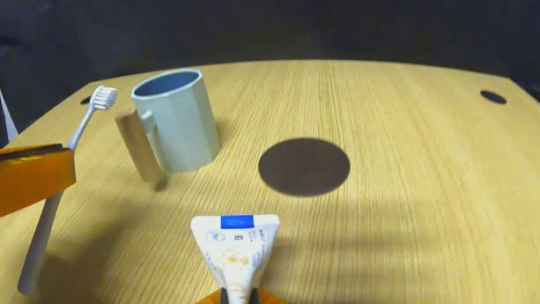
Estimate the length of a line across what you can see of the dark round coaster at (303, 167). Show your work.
True size ≈ 9.5 cm
Opposite edges: (258, 167), (350, 167)
Size in the image = 350 - 258 = 92 px
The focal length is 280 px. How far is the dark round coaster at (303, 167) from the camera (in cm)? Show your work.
Depth = focal length * true size / size in the image = 280 * 9.5 / 92 = 28.9 cm
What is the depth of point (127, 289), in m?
0.20
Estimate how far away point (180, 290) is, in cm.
19.6
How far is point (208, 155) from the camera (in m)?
0.31
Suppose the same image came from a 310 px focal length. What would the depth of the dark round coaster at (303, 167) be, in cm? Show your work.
Depth = focal length * true size / size in the image = 310 * 9.5 / 92 = 32.0 cm
